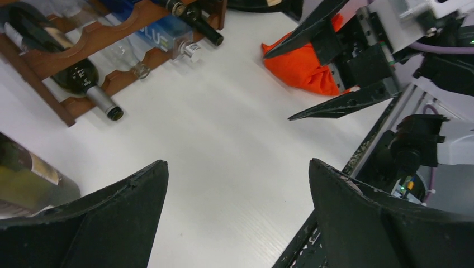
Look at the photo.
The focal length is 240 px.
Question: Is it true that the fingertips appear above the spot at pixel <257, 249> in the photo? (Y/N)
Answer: Y.

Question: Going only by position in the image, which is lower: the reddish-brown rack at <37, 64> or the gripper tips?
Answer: The gripper tips are lower in the image.

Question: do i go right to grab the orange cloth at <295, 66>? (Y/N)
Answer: Y

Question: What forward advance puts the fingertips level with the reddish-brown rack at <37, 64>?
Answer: About 21.0 cm, forward only.

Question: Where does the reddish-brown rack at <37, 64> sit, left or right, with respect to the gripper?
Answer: Left, I think.

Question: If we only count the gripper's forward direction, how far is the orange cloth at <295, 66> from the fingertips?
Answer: 37.7 cm in the pointing direction.

